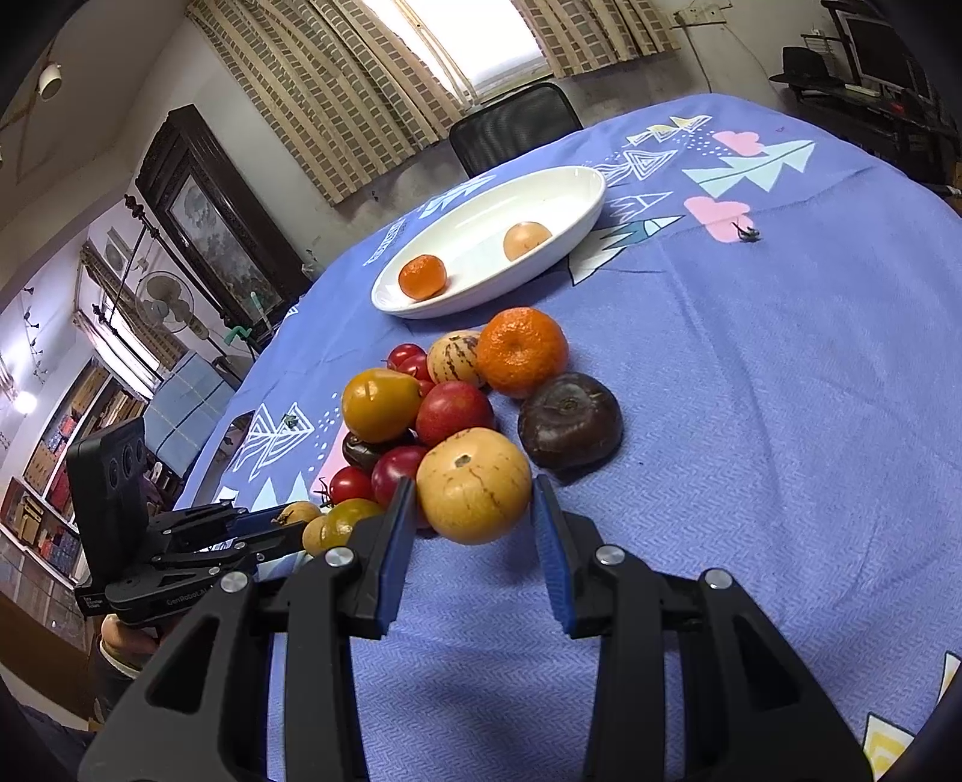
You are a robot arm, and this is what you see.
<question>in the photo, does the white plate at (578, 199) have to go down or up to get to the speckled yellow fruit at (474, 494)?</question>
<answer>down</answer>
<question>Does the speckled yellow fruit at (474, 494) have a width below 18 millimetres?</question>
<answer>No.</answer>
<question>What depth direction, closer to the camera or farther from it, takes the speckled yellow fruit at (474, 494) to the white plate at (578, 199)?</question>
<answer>farther</answer>
